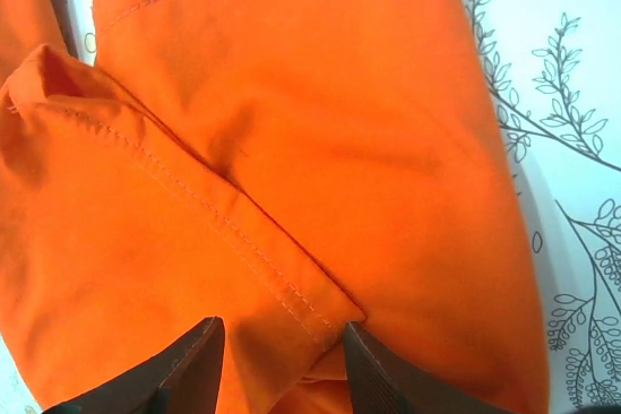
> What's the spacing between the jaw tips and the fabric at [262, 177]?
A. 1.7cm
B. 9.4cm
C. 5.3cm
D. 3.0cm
C
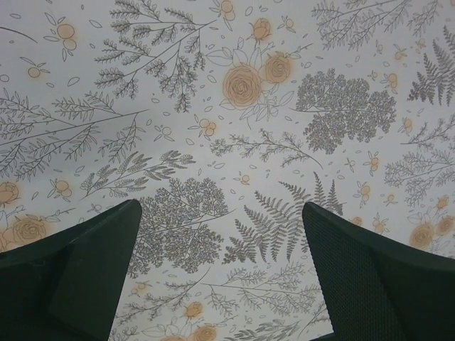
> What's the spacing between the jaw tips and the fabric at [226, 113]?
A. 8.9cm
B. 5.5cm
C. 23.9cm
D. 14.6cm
D
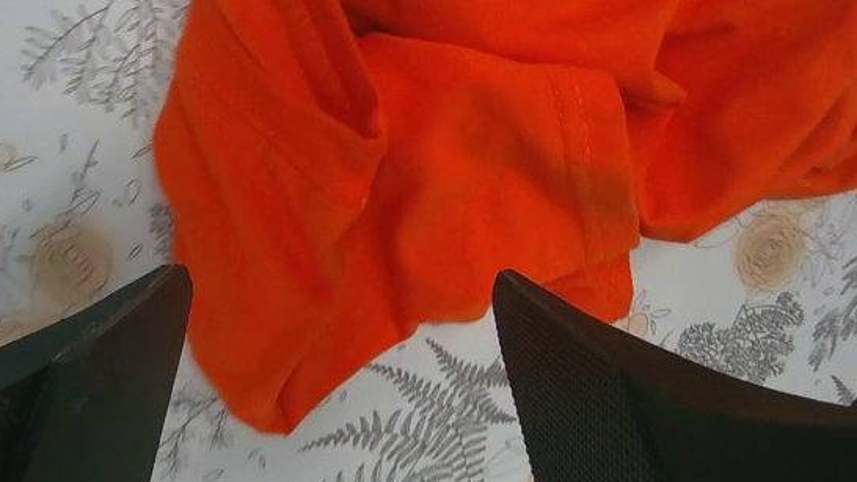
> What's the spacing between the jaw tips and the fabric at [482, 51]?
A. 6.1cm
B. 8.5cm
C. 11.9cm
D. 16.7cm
B
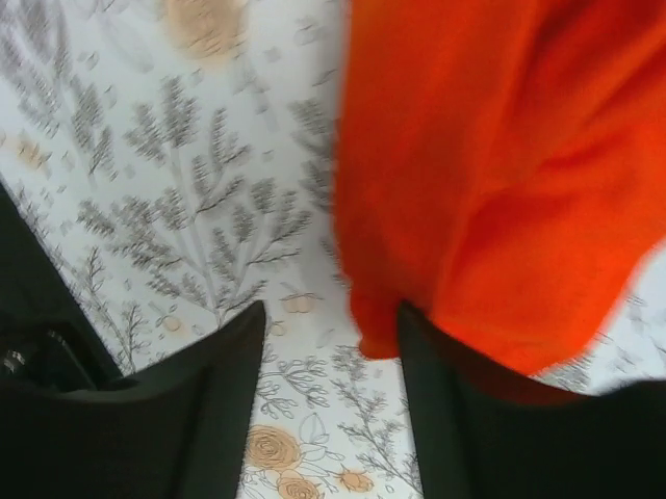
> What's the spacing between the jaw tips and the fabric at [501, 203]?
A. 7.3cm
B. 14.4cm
A
